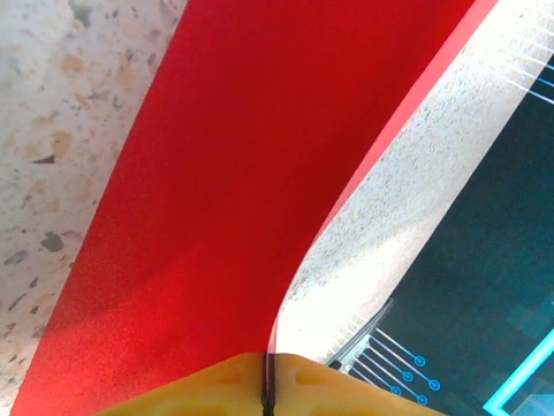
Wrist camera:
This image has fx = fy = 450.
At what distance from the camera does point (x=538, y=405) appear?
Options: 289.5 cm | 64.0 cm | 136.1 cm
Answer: 64.0 cm
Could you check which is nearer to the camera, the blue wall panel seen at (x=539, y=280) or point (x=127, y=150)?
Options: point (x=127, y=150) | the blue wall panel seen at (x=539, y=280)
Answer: point (x=127, y=150)
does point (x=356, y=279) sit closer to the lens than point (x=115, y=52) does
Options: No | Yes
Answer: No
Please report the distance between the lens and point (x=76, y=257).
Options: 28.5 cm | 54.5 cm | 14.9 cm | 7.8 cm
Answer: 7.8 cm
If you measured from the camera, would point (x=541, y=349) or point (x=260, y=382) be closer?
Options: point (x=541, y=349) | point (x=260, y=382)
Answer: point (x=260, y=382)
